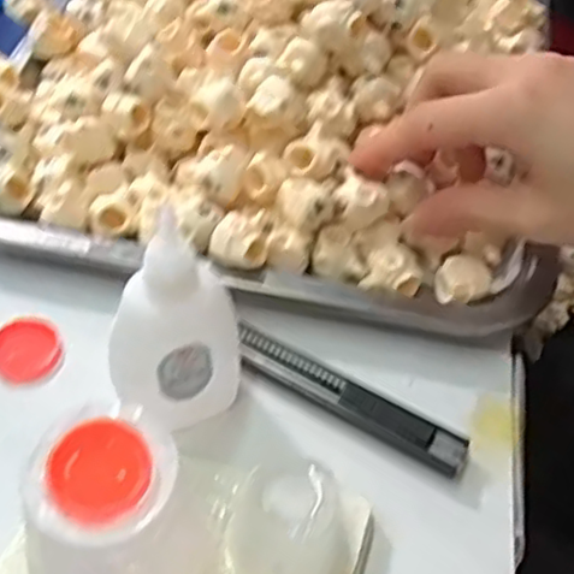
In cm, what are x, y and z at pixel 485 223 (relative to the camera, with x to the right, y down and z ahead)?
(7.5, -2.4, 30.4)

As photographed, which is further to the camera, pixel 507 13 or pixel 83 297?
pixel 507 13

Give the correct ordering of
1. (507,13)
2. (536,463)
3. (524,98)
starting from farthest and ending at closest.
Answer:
(536,463) → (507,13) → (524,98)

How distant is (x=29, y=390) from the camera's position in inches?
11.70

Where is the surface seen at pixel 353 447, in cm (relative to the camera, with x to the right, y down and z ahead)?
(2.4, 5.7, 29.1)

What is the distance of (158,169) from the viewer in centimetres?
34.9

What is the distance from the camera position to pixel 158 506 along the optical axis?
0.204m

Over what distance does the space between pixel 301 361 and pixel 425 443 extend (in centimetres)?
5.4

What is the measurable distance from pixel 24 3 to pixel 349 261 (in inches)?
8.47

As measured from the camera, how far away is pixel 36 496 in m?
0.201

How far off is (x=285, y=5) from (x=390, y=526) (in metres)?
0.222

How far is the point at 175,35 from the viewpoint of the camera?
0.347 meters

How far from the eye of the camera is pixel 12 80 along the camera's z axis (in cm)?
35.4

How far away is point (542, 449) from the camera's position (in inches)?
18.82

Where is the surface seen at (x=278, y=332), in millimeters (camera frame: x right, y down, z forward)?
(-3, 18, 311)

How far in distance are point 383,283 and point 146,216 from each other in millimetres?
102

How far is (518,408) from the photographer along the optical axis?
0.310m

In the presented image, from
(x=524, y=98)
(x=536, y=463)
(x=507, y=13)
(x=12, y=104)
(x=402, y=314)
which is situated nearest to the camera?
(x=524, y=98)

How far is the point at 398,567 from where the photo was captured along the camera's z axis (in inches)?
10.40

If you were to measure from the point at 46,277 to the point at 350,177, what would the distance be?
0.428 ft

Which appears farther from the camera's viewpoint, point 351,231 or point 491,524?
point 351,231

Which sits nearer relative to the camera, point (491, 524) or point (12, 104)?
point (491, 524)

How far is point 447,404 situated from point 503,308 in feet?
0.142
